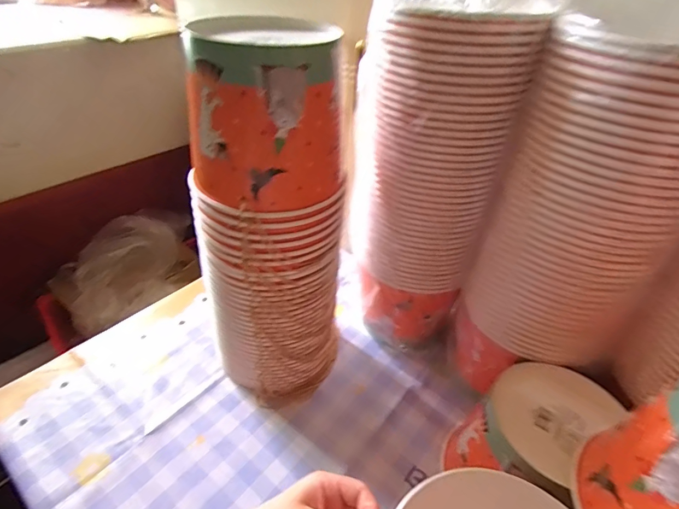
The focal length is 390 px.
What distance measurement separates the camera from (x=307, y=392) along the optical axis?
20.39 inches

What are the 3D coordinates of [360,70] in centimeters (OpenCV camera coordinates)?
(2.1, -19.3, 42.0)

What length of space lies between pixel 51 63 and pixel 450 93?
0.76 m

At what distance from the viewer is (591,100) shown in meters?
0.29

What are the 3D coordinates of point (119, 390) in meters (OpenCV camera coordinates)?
(-0.283, 0.175, 0.494)

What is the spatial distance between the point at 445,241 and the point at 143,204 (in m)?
0.84

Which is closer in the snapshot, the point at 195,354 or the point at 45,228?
the point at 195,354

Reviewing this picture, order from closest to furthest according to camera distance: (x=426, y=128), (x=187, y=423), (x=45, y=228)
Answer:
1. (x=426, y=128)
2. (x=187, y=423)
3. (x=45, y=228)

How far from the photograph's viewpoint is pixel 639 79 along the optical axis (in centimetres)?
26.9

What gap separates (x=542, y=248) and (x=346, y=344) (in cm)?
31.6

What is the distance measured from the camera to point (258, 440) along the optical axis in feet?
1.51

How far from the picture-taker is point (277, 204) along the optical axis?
35.1 centimetres

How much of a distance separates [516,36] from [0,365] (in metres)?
1.17

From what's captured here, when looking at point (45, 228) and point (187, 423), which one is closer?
point (187, 423)

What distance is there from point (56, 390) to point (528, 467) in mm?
541

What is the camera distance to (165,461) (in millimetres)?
437

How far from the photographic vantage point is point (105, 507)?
15.49 inches

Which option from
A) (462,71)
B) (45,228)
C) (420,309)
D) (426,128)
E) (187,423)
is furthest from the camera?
(45,228)

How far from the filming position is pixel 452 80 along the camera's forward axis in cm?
34.8

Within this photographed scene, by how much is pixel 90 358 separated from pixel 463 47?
57.7 cm

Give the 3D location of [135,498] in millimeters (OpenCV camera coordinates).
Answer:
(-215, 257, 402)

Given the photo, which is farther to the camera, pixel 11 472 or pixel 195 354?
pixel 195 354

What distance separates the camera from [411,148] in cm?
39.5
